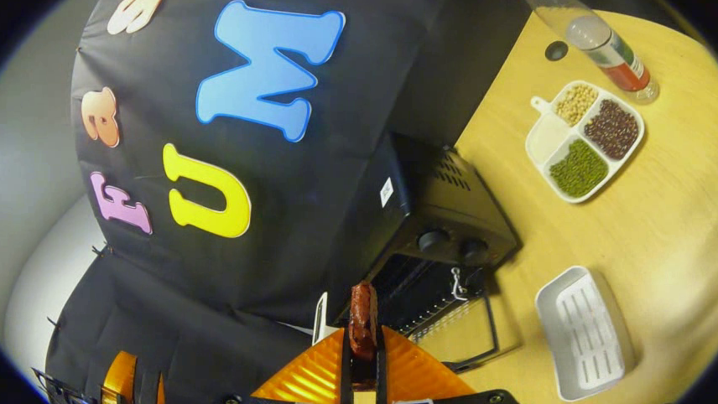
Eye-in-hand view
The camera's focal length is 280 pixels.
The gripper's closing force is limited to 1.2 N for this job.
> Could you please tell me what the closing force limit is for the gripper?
The closing force limit is 1.2 N.
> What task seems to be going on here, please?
The gripper seems to be moving a sausage into or out of the toaster oven.
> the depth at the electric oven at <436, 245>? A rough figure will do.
29 centimeters
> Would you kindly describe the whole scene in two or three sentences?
A gripper with orange fingers is holding a reddish-brown sausage in front of a black toaster oven with its door open. On the light wooden table there are a divided white plate with beans or grains, an empty white tray with slots, and a clear bottle. Behind them, a black cloth is decorated with large colourful letters.
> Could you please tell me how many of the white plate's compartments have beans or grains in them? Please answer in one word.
Three
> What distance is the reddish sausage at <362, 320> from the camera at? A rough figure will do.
11 centimeters
